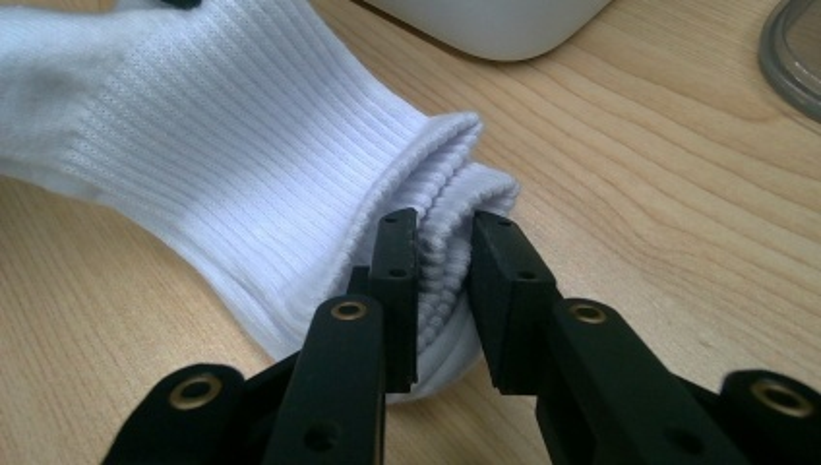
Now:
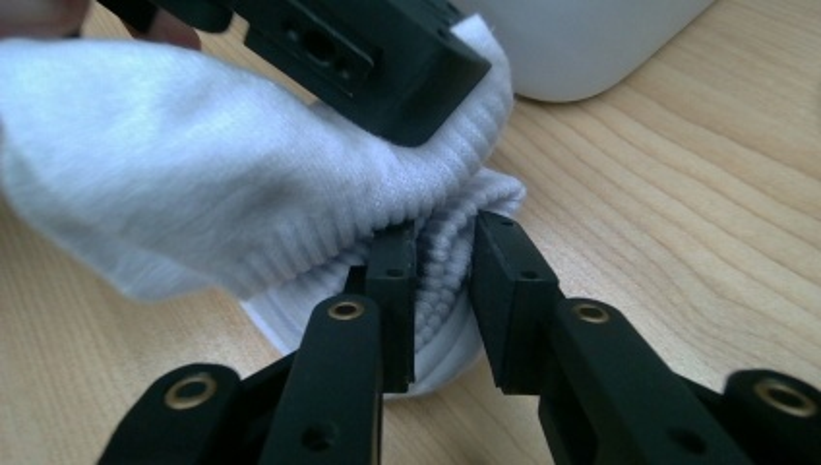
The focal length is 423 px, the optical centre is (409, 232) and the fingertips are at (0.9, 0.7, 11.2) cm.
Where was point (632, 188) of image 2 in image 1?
[581, 136]
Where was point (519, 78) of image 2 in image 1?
[466, 36]
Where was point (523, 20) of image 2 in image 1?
out of view
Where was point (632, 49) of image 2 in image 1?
[574, 7]
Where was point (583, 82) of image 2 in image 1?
[531, 41]
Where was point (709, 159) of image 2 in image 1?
[649, 106]
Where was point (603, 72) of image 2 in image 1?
[548, 31]
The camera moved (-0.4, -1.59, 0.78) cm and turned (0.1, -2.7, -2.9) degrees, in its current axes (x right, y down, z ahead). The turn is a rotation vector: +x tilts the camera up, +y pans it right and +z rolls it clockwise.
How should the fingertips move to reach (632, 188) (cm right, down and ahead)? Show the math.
In image 1: (581, 136)
Lens distortion: small
Corrected for the turn = (581, 136) rotated by (-0.1, 2.7, 2.9) degrees = (609, 144)
Shift in y = 144 - 188 = -44 px
Pixels from centre = 144 - 232 = -88 px
Depth = (focal length × move down - pixels from centre × move ahead) / shift = (423 × (-1.59) - (-88) × 0.78) / (-44) = (-672.57 - (-68.64)) / (-44) = -603.93 / (-44) = 13.7 cm
Right of the camera = (x - centre x) × depth / focal length = (632 - 409) × 13.7 / 423 = 7.2 cm
Down from the camera = (y - centre y) × depth / focal length = (188 - 232) × 13.7 / 423 = -1.4 cm
From the fingertips = (right, down, depth) - fingertips = (7.2, -1.4, 13.7) - (0.9, 0.7, 11.2) = (6.3, -2.1, 2.5) cm
Between the fingers? no
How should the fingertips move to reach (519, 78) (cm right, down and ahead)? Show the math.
In image 1: (466, 36)
Lens distortion: small
Corrected for the turn = (466, 36) rotated by (-0.1, 2.7, 2.9) degrees = (496, 39)
Shift in y = 39 - 78 = -39 px
Pixels from centre = 39 - 232 = -193 px
Depth = (focal length × move down - pixels from centre × move ahead) / shift = (423 × (-1.59) - (-193) × 0.78) / (-39) = (-672.57 - (-150.54)) / (-39) = -522.03 / (-39) = 13.4 cm
Right of the camera = (x - centre x) × depth / focal length = (519 - 409) × 13.4 / 423 = 3.5 cm
Down from the camera = (y - centre y) × depth / focal length = (78 - 232) × 13.4 / 423 = -4.9 cm
From the fingertips = (right, down, depth) - fingertips = (3.5, -4.9, 13.4) - (0.9, 0.7, 11.2) = (2.6, -5.6, 2.2) cm
Between the fingers? no
